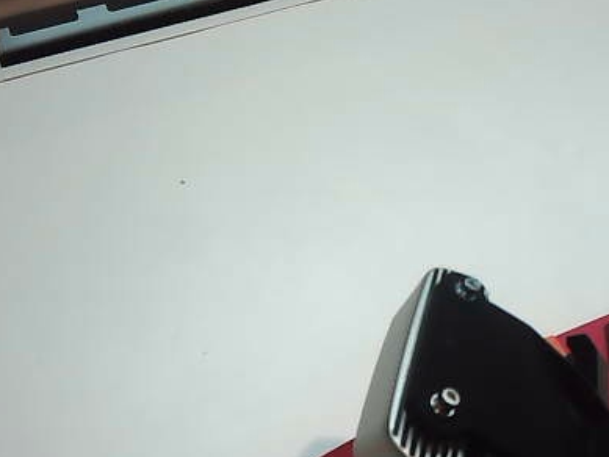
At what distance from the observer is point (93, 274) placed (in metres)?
0.436

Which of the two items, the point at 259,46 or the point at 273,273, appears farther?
the point at 259,46

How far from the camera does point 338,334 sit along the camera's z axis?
401mm

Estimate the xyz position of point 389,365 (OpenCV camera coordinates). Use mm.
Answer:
(23, 38, 194)

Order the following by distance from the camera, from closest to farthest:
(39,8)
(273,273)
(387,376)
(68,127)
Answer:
1. (387,376)
2. (273,273)
3. (68,127)
4. (39,8)

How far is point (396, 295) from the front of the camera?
16.40 inches

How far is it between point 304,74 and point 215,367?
254 mm

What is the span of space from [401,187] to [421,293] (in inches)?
10.65

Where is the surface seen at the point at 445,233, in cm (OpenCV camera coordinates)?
(8.9, 0.3, 44.3)

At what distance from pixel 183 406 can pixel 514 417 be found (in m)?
0.228

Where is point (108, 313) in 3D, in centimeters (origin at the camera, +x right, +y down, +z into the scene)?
(-11.3, 5.0, 41.8)

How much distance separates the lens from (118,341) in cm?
40.5

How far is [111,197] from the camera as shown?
475mm

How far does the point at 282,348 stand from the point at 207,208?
116mm

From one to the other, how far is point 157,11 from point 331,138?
205 millimetres

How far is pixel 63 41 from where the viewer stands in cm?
58.1

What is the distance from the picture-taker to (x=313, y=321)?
16.03 inches

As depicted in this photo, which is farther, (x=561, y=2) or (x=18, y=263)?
(x=561, y=2)

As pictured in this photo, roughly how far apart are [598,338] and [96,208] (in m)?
0.314

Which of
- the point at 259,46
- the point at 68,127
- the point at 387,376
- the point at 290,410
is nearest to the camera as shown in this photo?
the point at 387,376

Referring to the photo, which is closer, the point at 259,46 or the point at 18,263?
the point at 18,263

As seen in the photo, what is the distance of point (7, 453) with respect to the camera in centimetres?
36.7

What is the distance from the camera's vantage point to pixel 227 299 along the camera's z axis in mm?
420
